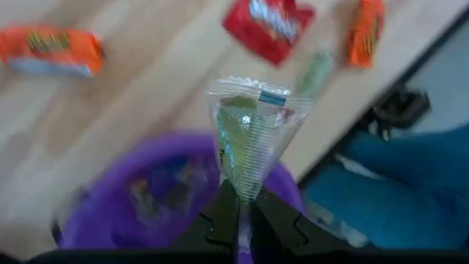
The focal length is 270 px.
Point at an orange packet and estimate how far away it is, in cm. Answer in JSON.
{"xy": [40, 49], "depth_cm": 21.8}
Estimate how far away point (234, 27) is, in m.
0.269
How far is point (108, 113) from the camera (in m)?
0.263
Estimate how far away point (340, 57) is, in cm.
31.9
